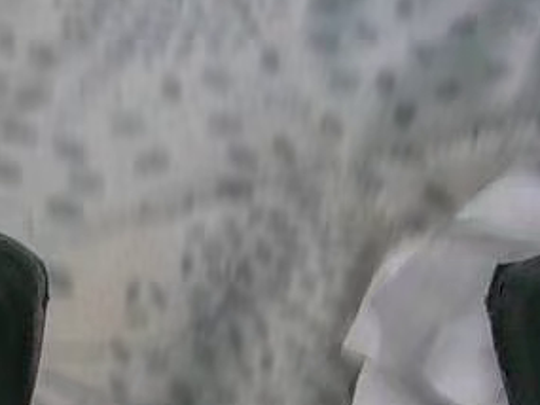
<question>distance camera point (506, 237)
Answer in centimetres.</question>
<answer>around 12.2 centimetres</answer>
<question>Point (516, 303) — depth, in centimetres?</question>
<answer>around 9.9 centimetres</answer>
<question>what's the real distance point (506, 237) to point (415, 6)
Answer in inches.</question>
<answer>around 4.3 inches</answer>
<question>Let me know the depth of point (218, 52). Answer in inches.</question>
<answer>around 7.7 inches</answer>
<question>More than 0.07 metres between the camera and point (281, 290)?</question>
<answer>yes</answer>
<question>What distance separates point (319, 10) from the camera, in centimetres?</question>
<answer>around 21.0 centimetres</answer>
